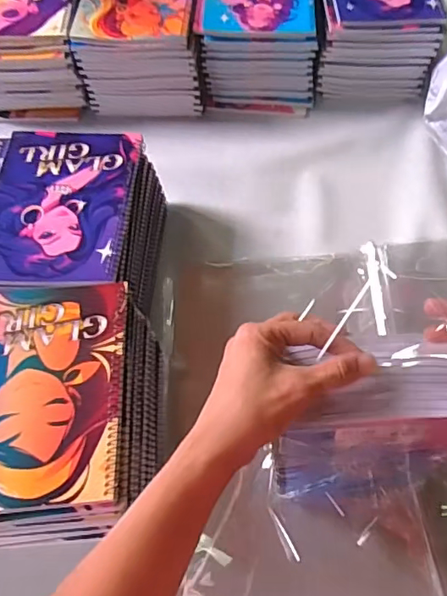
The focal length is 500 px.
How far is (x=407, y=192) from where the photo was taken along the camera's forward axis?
2.089ft

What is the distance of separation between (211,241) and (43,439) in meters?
0.313

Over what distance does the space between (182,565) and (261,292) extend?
1.168 ft

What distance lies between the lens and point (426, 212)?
2.028 ft

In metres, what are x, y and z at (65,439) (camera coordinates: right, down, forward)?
(-0.126, 0.117, 0.428)

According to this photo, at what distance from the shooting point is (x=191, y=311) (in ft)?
1.960

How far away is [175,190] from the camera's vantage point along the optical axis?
682mm

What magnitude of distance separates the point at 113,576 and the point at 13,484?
0.556 feet

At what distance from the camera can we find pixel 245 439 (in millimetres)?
295

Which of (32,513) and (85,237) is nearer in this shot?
(32,513)

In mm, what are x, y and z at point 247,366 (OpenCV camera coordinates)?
(16, 43, 309)

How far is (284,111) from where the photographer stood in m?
0.738

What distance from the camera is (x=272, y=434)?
0.298 meters

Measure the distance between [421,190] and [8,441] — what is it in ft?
1.776

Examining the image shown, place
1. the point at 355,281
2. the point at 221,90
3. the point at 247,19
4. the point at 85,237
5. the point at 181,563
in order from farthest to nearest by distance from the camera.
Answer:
the point at 221,90
the point at 247,19
the point at 355,281
the point at 85,237
the point at 181,563

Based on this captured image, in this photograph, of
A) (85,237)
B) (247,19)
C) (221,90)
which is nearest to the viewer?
(85,237)

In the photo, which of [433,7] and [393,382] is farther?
[433,7]

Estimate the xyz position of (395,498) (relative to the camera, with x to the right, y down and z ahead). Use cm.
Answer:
(17.0, 19.8, 47.2)

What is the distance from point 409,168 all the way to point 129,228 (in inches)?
14.73

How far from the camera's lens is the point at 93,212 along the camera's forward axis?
54.1 centimetres

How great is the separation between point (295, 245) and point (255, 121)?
0.224 m

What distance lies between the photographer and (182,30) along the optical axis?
0.665 meters

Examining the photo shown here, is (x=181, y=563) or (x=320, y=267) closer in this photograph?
(x=181, y=563)
